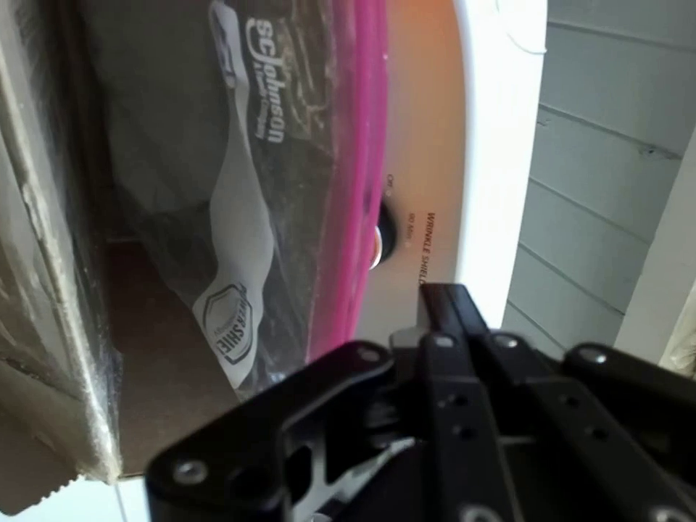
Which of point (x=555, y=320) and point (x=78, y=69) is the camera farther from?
Point (x=555, y=320)
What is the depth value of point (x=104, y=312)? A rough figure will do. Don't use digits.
Twenty-seven centimetres
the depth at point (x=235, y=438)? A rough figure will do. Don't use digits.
Nine centimetres
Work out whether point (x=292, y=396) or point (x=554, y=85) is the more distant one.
Point (x=554, y=85)
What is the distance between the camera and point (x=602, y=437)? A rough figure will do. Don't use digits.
Nine centimetres
